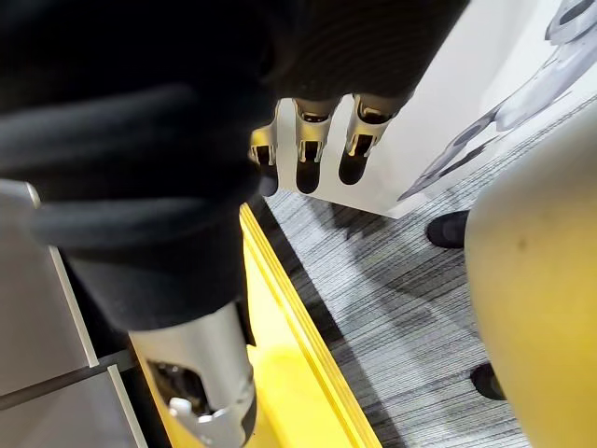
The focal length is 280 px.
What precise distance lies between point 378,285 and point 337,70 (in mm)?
537

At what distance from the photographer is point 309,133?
131mm

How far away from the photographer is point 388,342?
0.56 meters

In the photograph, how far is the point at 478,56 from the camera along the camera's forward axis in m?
0.16

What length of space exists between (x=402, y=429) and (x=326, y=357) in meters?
0.27

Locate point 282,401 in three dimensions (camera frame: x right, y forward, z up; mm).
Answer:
(-11, 452, -267)

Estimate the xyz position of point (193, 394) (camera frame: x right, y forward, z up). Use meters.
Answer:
(-0.025, 0.074, -0.042)

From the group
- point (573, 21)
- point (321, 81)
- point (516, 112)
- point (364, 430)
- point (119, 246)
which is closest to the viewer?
point (119, 246)

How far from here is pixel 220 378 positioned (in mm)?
74

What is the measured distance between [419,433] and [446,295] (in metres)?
0.28

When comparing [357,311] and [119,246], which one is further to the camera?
[357,311]

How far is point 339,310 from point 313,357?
0.18 metres

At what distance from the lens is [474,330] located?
1.610 feet

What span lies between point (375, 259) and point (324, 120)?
47.1 centimetres

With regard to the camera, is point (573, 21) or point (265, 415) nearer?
point (573, 21)

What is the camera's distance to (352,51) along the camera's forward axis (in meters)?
0.06

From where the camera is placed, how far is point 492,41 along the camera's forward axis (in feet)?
0.48

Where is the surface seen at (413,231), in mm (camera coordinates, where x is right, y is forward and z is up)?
(229, 520, 7)

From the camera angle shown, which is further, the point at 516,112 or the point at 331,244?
the point at 331,244

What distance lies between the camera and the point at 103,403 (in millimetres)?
786

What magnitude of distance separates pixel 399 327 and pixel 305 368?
221 millimetres

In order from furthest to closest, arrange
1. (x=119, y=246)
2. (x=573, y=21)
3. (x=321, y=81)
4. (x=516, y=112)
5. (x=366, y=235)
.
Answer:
1. (x=366, y=235)
2. (x=516, y=112)
3. (x=573, y=21)
4. (x=321, y=81)
5. (x=119, y=246)

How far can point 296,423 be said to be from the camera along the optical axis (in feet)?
1.45
